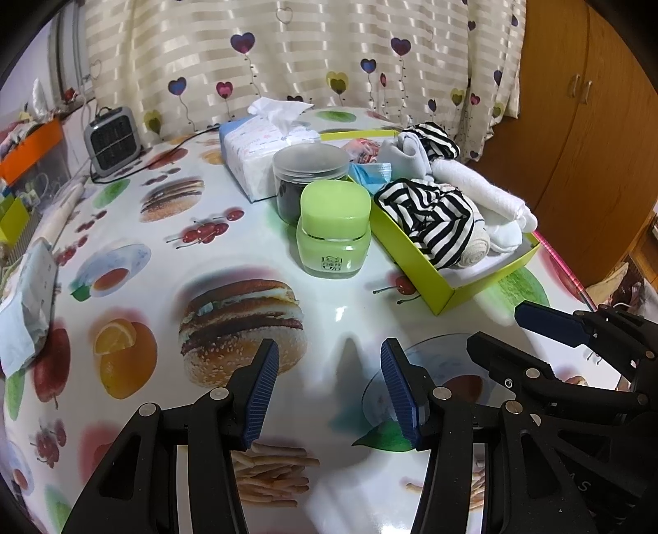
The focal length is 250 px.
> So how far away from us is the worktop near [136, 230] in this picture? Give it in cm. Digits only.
23
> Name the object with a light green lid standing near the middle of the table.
A small jar
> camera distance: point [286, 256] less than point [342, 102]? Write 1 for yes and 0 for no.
1
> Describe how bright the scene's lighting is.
Bright, with some glare on the tabletop
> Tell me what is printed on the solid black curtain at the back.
The curtain isn't black; it's cream with heart-shaped balloons
